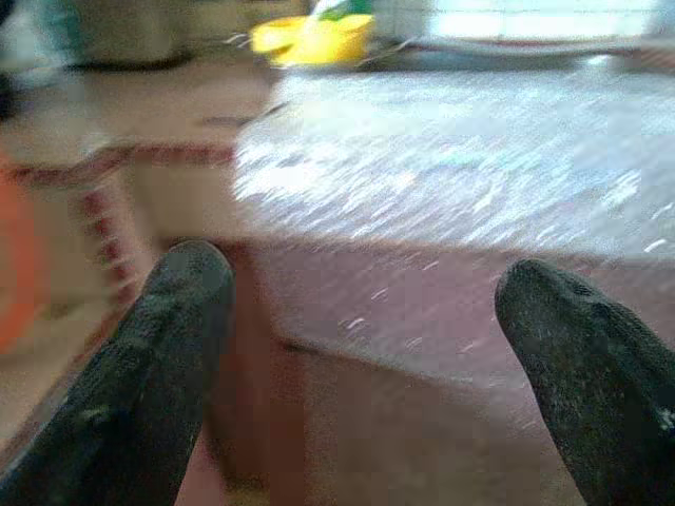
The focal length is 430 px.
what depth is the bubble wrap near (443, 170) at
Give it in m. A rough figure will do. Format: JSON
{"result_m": 0.29}
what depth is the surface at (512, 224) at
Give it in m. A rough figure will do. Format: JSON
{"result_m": 0.29}
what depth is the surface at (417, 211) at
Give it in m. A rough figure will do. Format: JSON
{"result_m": 0.30}
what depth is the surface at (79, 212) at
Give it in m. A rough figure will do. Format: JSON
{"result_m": 0.31}
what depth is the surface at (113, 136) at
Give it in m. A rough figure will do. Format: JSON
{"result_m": 0.33}
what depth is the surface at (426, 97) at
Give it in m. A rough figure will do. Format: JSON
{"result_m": 0.36}
